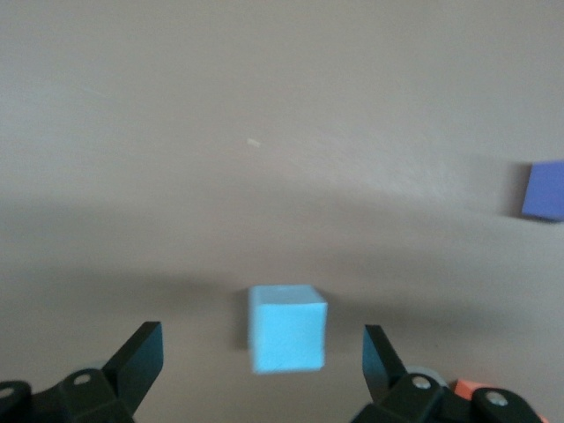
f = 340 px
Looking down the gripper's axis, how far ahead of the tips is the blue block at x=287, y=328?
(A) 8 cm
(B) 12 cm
(B) 12 cm
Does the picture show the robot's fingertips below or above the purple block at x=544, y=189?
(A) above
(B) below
(B) below
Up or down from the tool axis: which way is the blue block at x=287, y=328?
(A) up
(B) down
(B) down
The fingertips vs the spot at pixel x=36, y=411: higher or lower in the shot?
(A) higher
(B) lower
(A) higher
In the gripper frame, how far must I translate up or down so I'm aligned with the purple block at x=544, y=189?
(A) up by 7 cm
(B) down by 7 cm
(A) up by 7 cm
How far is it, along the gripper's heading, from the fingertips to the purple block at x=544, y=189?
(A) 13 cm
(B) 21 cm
(B) 21 cm
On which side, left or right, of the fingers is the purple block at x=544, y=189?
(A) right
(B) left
(A) right
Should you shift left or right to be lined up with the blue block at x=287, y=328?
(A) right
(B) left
(A) right
